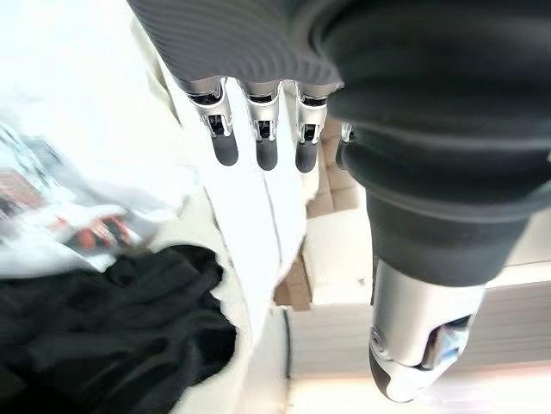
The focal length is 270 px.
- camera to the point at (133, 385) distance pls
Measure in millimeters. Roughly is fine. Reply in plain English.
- From where the picture was taken, the point at (133, 385) is about 193 mm away.
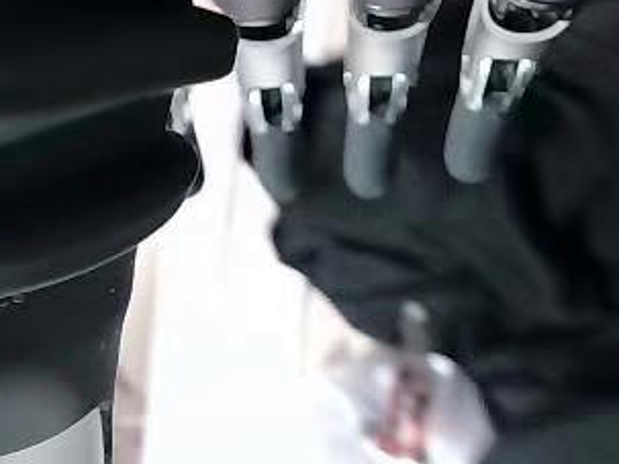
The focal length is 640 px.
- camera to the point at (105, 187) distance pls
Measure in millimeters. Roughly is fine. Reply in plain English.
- From where the picture was taken, the point at (105, 187) is about 61 mm away.
